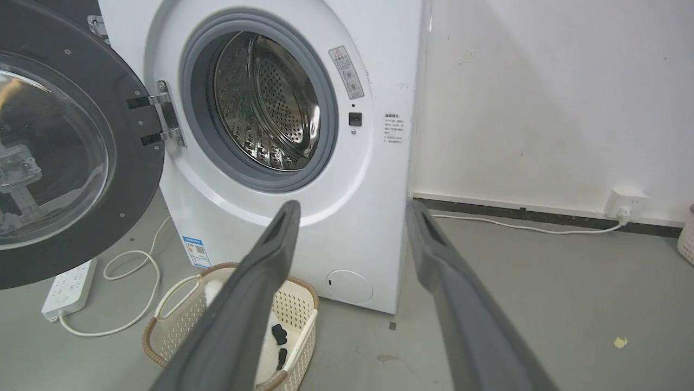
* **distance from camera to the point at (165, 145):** 23.6in
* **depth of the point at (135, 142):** 20.4in
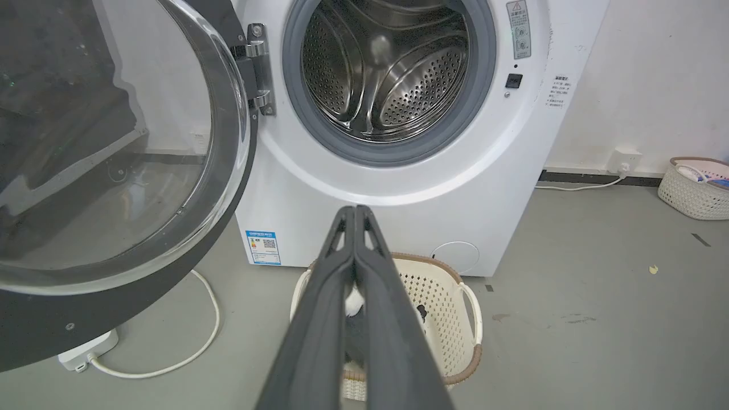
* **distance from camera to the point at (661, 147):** 40.7in
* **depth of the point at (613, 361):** 22.2in
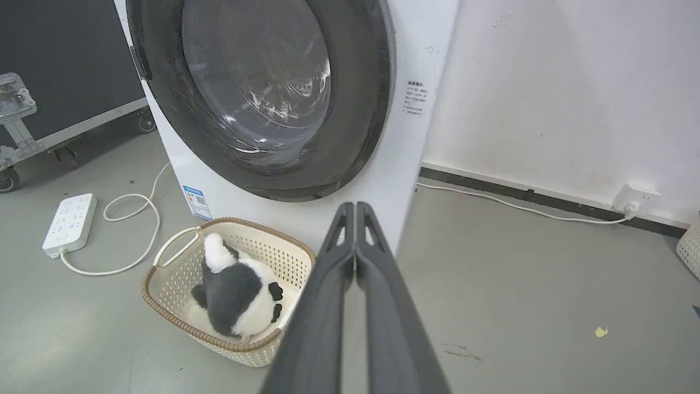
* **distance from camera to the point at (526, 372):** 22.0in
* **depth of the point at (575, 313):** 26.1in
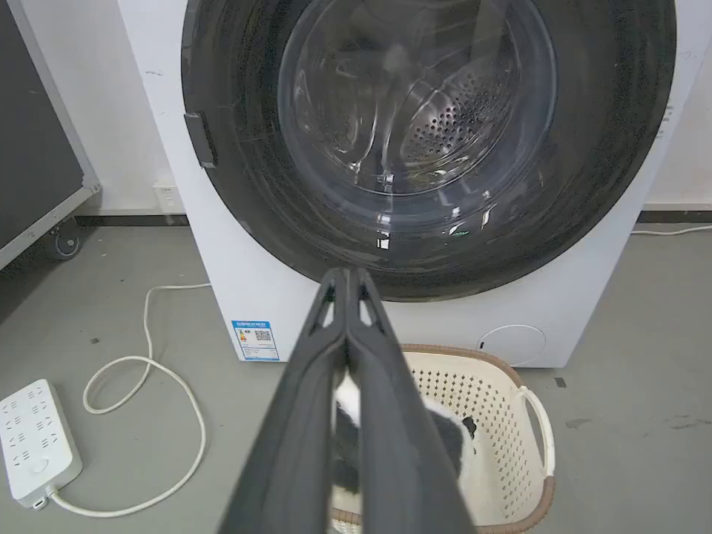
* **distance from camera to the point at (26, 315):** 34.3in
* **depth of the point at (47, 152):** 37.4in
